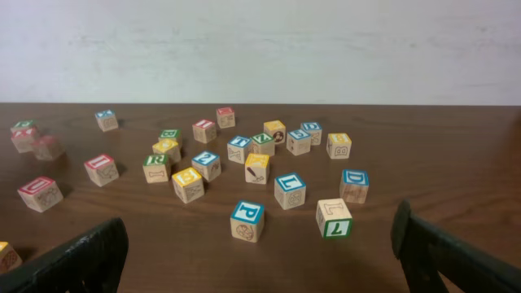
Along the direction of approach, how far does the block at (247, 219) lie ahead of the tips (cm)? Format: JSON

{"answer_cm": 15.2}

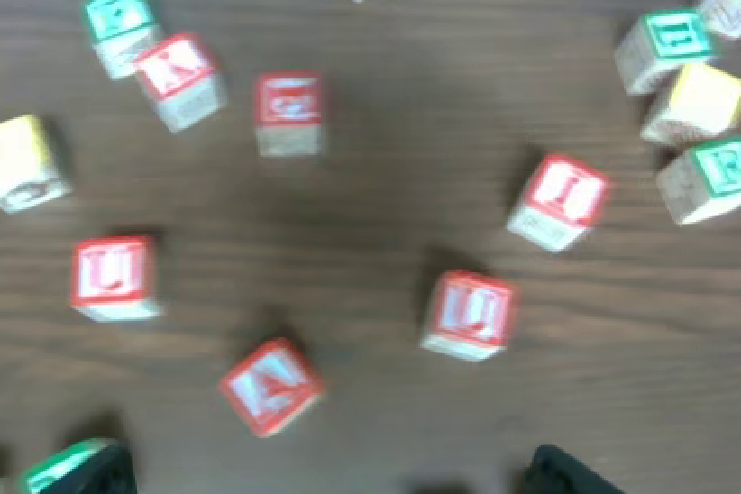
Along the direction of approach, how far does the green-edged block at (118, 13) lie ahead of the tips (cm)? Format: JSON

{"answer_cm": 25.6}

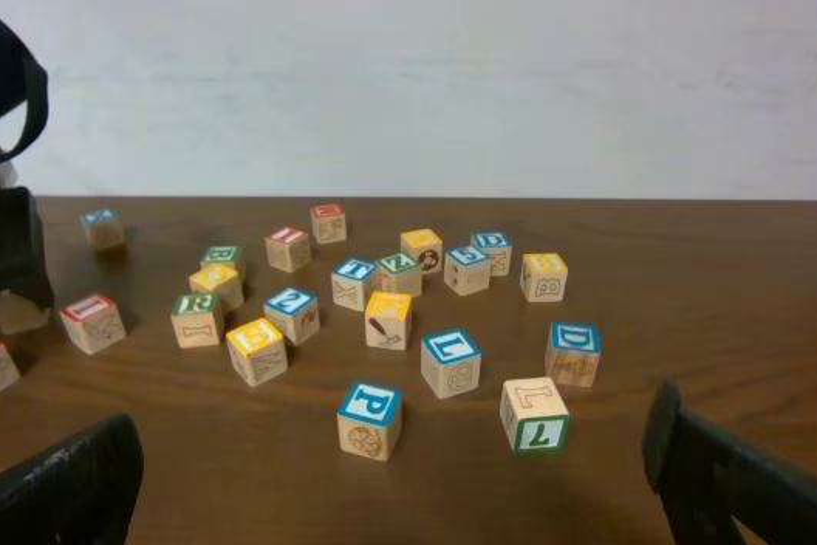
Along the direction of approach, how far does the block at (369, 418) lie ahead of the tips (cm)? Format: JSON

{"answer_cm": 15.0}

